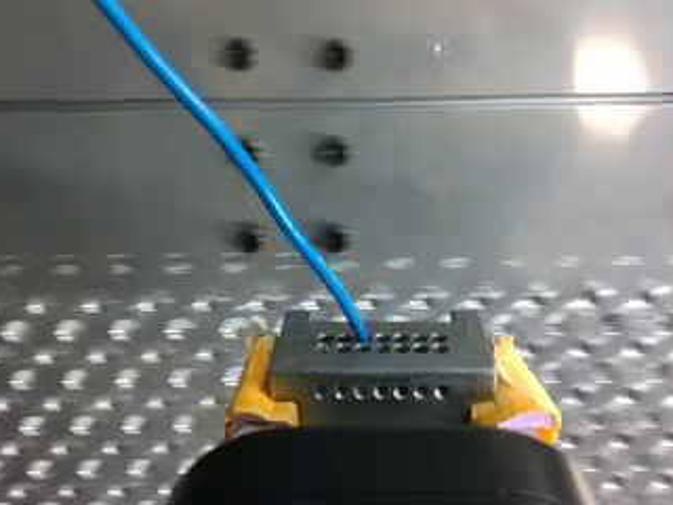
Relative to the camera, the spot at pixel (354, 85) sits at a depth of 20.8cm.
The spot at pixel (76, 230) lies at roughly 22.8cm from the camera.
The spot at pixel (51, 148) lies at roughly 22.0cm from the camera.
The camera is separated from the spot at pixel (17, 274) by 23.4cm.
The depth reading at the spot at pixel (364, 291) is 23.0cm.
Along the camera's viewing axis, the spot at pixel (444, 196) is 21.8cm out.
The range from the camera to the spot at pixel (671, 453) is 24.5cm.
